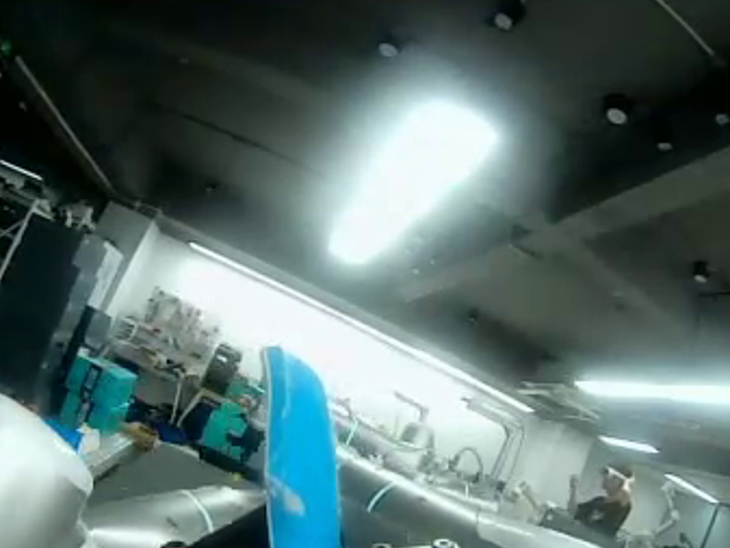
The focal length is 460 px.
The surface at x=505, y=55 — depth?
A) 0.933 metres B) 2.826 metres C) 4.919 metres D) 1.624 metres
D
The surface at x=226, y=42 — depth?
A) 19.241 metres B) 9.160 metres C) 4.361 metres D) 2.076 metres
D
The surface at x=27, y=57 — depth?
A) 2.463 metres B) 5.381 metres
A
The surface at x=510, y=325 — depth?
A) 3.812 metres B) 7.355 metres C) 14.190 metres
A
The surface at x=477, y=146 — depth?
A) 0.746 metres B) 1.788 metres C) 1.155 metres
B
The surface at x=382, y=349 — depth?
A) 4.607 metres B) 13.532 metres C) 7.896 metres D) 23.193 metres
A
